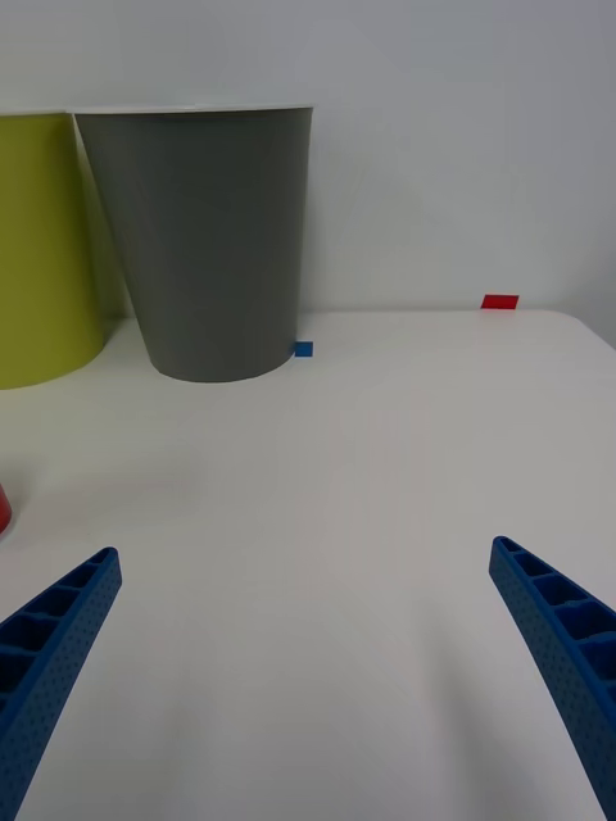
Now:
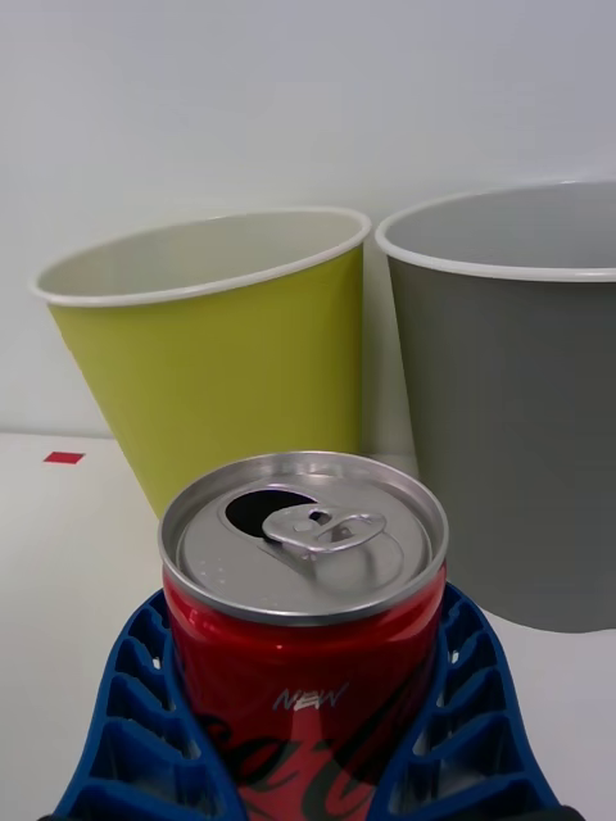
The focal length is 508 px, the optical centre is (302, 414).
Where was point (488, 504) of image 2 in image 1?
[154, 285]
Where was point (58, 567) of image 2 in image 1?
out of view
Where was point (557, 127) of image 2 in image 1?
[207, 64]
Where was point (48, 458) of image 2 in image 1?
out of view
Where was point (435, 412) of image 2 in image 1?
[115, 224]
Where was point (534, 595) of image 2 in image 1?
[197, 355]
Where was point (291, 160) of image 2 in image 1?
[27, 67]
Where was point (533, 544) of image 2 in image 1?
[184, 310]
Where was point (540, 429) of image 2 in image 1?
[162, 217]
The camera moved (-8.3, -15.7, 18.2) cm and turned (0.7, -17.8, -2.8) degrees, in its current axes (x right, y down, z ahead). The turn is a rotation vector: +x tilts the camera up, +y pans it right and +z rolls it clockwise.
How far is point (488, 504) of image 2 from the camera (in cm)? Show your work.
Same point in image 1: (154, 285)
Lens distortion: small
With the camera's turn undone = (154, 285) rotated by (-0.7, 17.8, 2.8) degrees = (322, 293)
Disparity in y = 293 - 504 = -211 px
Pixels from centre = 293 - 414 = -121 px
Depth = (focal length * move down - pixels from centre * move ahead) / disparity = (508 * (-15.7) - (-121) * 18.2) / (-211) = (-7975.6 - (-2202.2)) / (-211) = -5773.4 / (-211) = 27.4 cm
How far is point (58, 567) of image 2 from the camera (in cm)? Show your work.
Same point in image 1: out of view, so can't triangulate
Depth: about 41.5 cm
